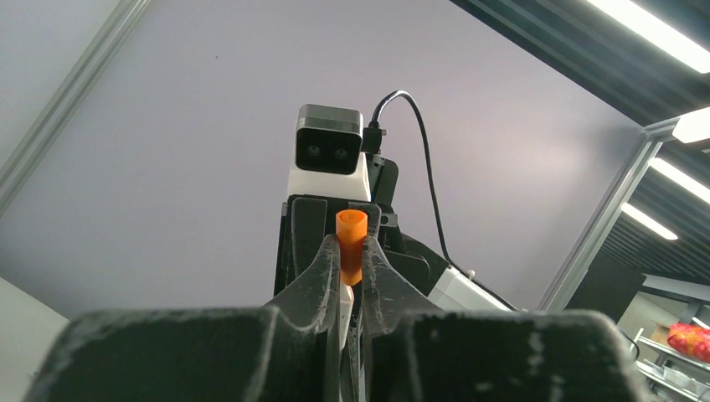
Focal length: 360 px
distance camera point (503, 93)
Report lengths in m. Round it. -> 0.75 meters
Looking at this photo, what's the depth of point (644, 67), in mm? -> 1960 millimeters
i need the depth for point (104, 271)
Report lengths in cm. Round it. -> 70 centimeters
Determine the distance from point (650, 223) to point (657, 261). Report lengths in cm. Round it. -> 86 centimeters
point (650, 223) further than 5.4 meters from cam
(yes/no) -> No
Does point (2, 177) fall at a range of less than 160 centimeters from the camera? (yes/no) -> Yes
